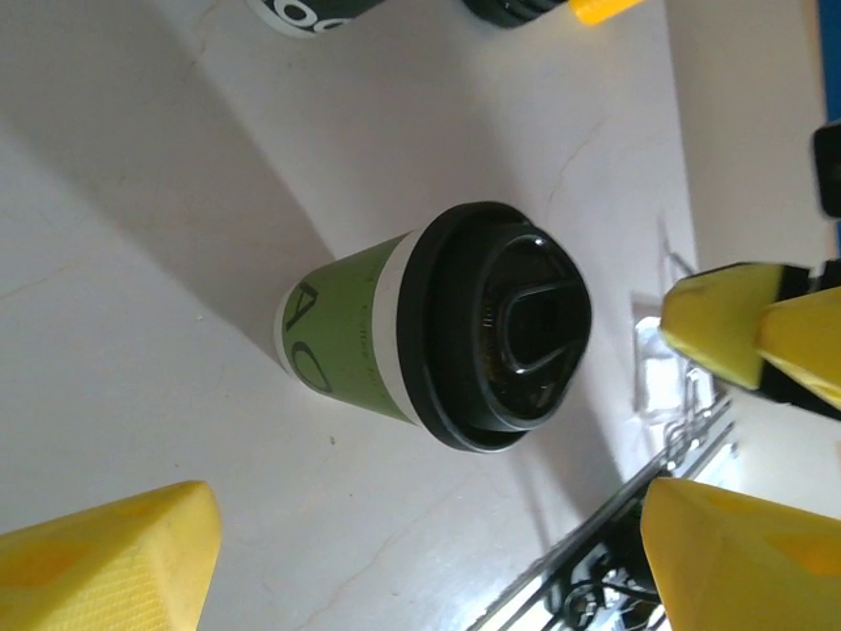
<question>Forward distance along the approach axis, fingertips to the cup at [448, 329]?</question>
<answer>7.1 cm</answer>
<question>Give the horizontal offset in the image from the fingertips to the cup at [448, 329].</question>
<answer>0.6 cm right</answer>
